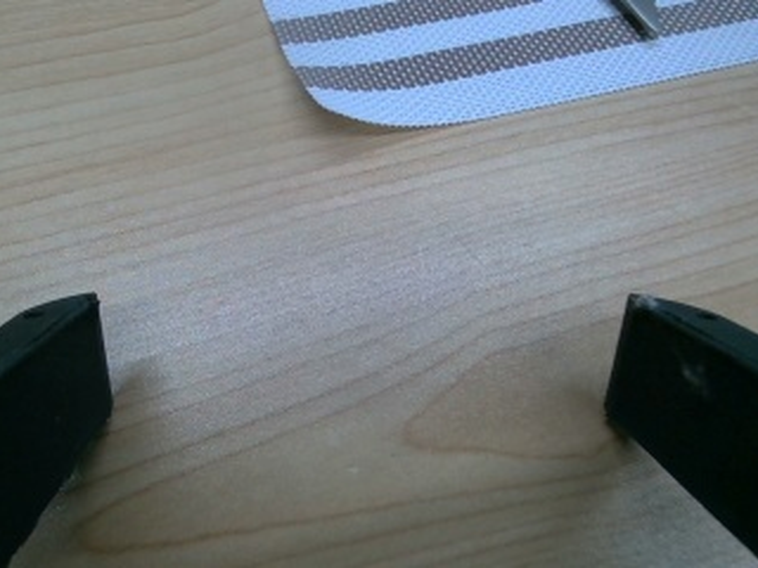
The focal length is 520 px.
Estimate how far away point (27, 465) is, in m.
0.065
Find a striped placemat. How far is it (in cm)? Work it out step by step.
Pixel: (403, 62)
Edge pixels: (290, 62), (744, 62)
Apparent span = 744 - 290 = 454 px
Physical span ≈ 12.2 cm
Distance from the camera = focal length · physical span / apparent span = 520 · 12.2 / 454 = 14.0 cm
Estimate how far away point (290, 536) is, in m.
0.088
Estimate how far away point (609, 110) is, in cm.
13.0
